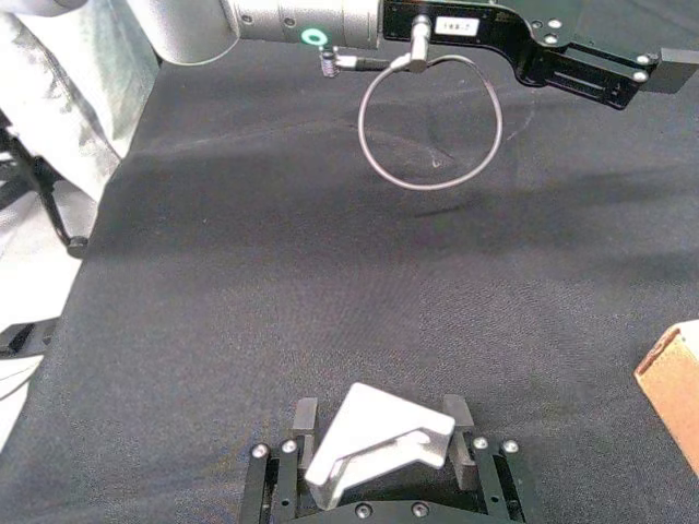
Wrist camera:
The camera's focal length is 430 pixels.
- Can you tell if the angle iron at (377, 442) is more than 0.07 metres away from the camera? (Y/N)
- Y
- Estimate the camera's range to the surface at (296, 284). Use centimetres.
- 24.4 centimetres
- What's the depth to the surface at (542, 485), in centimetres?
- 16.8 centimetres
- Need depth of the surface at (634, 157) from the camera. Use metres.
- 0.294 metres
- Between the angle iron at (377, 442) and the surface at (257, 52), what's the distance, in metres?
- 0.425 metres
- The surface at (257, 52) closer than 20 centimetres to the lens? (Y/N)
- N
